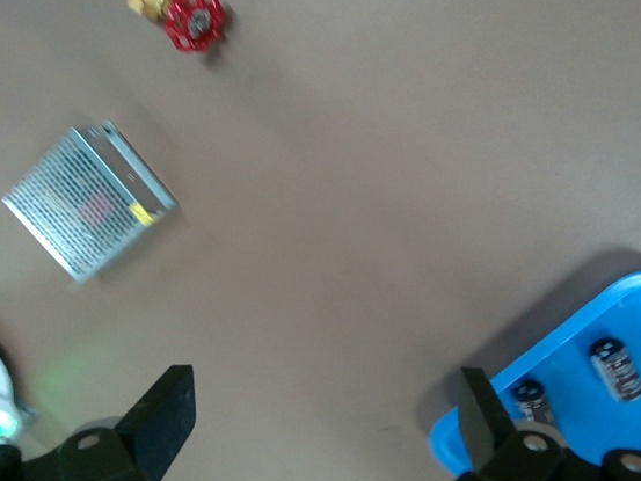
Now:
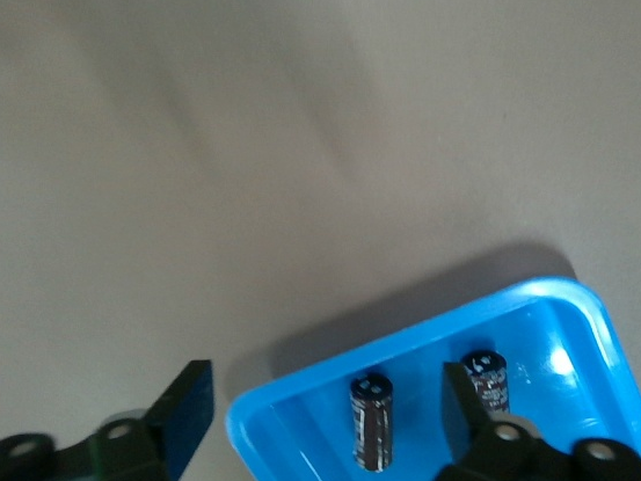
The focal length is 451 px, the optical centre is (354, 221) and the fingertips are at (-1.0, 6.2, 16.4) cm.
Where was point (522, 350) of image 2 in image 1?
[635, 330]
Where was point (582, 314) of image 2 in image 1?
out of view
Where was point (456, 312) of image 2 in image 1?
[572, 319]
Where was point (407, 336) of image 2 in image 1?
[542, 347]
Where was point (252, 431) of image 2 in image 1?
[454, 449]
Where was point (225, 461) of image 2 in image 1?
out of view
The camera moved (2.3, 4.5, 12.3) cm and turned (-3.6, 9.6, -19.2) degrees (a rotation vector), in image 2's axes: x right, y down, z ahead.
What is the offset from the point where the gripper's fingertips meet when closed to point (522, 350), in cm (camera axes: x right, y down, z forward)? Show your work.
Same point in image 1: (635, 330)
Lens distortion: small, but the parallax is too slight for a reliable depth
Estimated depth ≈ 30.5 cm
Right of the camera = (x - centre x) × depth / focal length = (522 - 354) × 30.5 / 451 = 11.4 cm
Down from the camera = (y - centre y) × depth / focal length = (350 - 221) × 30.5 / 451 = 8.7 cm
Offset = (right, down, depth) - fingertips = (11.4, 8.7, 30.5) - (-1.0, 6.2, 16.4) = (12.4, 2.5, 14.1) cm
Would the fingertips close on that exact spot? no
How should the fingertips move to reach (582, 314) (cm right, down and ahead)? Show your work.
Same point in image 1: out of view, so can't triangulate
Estimated depth ≈ 26.2 cm
Right of the camera = (x - centre x) × depth / focal length = (582 - 354) × 26.2 / 451 = 13.2 cm
Down from the camera = (y - centre y) × depth / focal length = (314 - 221) × 26.2 / 451 = 5.4 cm
Offset = (right, down, depth) - fingertips = (13.2, 5.4, 26.2) - (-1.0, 6.2, 16.4) = (14.2, -0.8, 9.8) cm
Would the fingertips close on that exact spot? no
